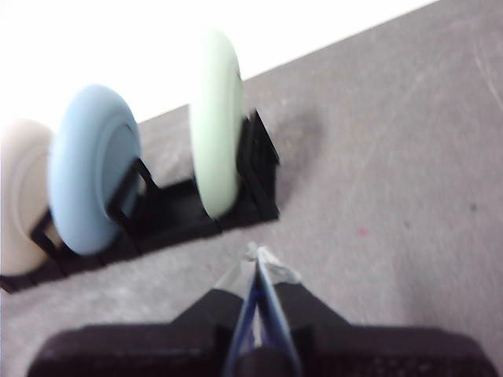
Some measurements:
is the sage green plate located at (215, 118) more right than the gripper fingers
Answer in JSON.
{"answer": false}
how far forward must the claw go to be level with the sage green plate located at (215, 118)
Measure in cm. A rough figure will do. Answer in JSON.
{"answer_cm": 19}
